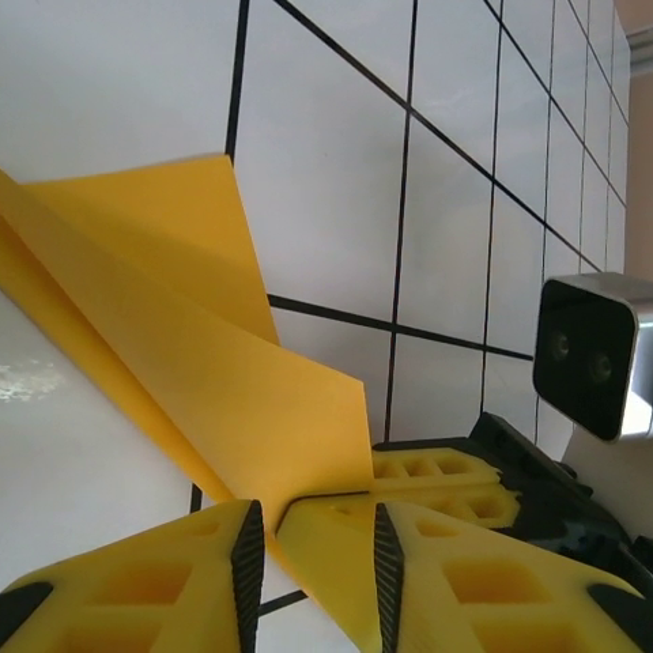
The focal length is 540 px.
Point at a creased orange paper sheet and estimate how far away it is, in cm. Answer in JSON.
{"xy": [270, 436], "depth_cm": 13.1}
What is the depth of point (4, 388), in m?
0.115
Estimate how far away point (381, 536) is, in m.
0.086
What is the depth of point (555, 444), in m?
0.419
